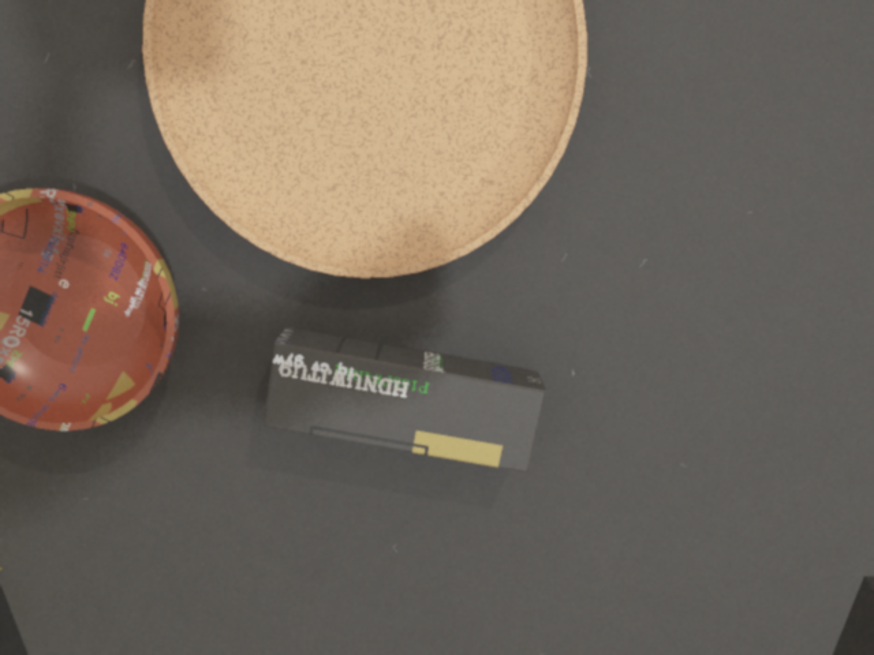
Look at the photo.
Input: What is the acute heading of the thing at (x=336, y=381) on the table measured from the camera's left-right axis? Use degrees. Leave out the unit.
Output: 11
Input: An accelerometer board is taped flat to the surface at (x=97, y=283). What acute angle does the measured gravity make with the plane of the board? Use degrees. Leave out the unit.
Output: 90
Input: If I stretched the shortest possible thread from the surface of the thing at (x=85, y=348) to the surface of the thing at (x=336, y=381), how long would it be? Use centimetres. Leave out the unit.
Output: 3.4
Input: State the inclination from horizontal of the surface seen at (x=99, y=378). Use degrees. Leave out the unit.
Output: 33
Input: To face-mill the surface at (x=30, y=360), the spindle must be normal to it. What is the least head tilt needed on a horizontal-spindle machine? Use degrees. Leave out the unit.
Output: 58
